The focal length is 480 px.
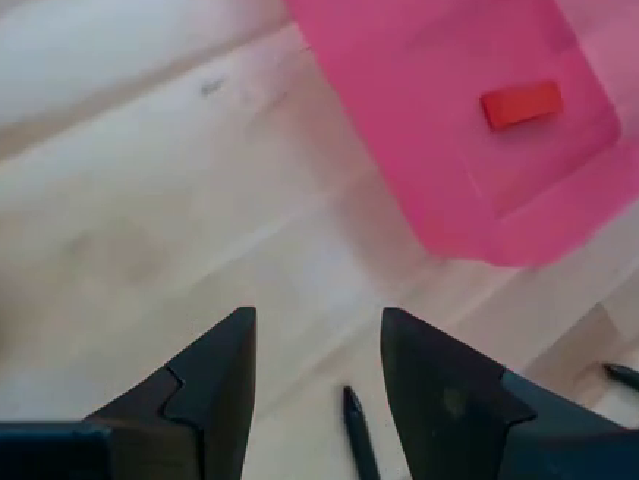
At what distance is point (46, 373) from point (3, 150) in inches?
3.75

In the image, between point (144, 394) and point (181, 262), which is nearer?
point (144, 394)

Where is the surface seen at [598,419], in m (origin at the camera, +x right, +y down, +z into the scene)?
(0.036, 0.023, 0.064)

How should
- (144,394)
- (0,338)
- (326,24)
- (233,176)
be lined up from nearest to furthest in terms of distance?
(144,394), (0,338), (233,176), (326,24)

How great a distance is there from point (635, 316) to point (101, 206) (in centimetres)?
30.3

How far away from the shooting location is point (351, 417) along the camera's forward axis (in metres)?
0.226

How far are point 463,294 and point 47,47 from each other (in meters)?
0.234

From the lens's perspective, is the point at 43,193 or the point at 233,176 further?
the point at 233,176

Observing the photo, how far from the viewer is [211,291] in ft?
0.698

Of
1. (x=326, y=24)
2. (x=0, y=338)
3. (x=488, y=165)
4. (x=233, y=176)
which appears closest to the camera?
(x=0, y=338)

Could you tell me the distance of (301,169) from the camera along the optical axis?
0.236 meters

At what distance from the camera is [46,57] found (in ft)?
0.659

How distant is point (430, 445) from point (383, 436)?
162 mm

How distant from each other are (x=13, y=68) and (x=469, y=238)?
0.215m

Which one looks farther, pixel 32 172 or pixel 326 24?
pixel 326 24

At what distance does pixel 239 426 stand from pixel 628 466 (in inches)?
2.23

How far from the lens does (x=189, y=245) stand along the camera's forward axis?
0.212 metres

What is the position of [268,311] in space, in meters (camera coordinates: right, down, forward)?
(-0.024, 0.034, 0.221)

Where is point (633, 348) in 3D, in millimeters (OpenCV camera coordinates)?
(184, 64, 291)

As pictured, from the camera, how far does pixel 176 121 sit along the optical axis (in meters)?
0.218

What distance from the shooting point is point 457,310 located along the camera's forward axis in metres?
0.255

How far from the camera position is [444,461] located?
0.076 metres

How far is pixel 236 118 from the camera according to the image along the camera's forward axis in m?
0.228
